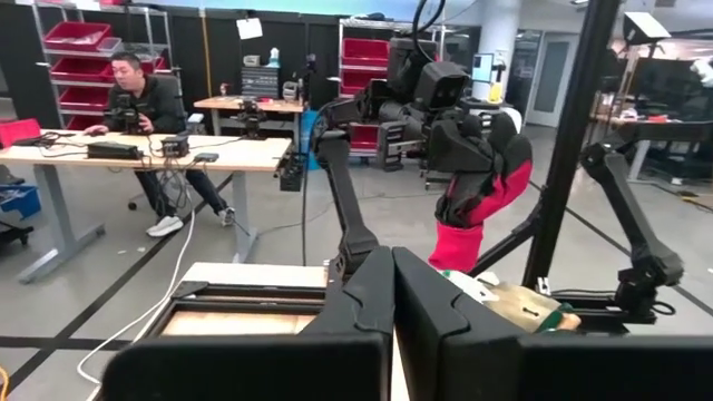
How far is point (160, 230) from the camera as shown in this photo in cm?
275.3

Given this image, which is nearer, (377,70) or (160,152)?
(160,152)

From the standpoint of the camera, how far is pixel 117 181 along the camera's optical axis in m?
3.755

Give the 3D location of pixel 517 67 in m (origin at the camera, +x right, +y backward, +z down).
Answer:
(2.178, -4.941, -1.879)

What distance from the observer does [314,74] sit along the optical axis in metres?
4.486

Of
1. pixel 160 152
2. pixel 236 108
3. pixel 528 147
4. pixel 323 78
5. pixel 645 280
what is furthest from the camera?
pixel 323 78

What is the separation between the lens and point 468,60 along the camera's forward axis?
4631mm

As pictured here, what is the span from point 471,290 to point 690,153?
5752 mm

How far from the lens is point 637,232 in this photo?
0.727 m

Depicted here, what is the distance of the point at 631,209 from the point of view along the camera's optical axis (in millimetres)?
724

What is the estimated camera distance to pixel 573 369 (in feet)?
0.117

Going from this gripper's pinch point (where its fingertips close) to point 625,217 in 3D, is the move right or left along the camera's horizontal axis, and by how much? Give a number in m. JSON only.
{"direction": "right", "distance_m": 0.538}

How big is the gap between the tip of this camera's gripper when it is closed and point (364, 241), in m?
0.604

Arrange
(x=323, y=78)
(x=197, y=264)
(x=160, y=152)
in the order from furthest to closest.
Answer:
(x=323, y=78)
(x=160, y=152)
(x=197, y=264)

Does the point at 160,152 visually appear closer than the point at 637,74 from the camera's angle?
Yes

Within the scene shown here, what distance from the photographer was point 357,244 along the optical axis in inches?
27.70

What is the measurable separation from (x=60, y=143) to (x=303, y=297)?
2.152 metres

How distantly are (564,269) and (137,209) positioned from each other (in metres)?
3.528

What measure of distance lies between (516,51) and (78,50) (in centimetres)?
538.4

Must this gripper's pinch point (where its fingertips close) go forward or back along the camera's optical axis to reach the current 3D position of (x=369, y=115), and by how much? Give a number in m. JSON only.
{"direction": "forward", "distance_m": 0.437}

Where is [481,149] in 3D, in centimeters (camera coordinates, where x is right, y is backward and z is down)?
(12.8, -37.6, -5.6)

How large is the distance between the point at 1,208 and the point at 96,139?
3.966 feet

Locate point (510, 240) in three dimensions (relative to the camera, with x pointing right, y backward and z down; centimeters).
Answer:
(29.0, -68.9, 7.0)

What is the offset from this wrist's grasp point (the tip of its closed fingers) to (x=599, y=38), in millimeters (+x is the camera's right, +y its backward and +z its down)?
(364, -445, -276)

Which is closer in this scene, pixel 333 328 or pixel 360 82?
pixel 333 328

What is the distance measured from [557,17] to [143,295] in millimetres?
5695

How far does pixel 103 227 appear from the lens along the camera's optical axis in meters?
2.782
